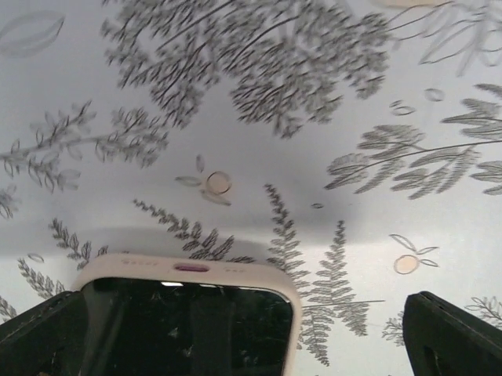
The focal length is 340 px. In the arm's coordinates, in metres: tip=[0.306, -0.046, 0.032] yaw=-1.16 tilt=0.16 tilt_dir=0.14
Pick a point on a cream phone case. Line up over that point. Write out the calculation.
Cream phone case: pixel (119, 265)
Where the gripper would land: (244, 282)
Offset right in the image ≈ -0.040 m
Offset up in the image ≈ 0.006 m
Image right, in the arm's axes = (cos(yaw), sin(yaw)) = (cos(-1.16), sin(-1.16)) = (0.399, -0.917)
Image up, in the arm's axes = (-sin(yaw), cos(yaw)) = (0.917, 0.399)
Move = offset right × image right + offset up × image up = -0.040 × (0.399, -0.917) + 0.006 × (0.917, 0.399) = (-0.010, 0.039) m
Goal = tip + move = (0.306, -0.046) + (-0.010, 0.039) = (0.296, -0.007) m
Distance to move = √((-0.010)² + 0.039²) = 0.040 m
Lined up already (within 0.02 m)? 0.040 ≥ 0.02, so no
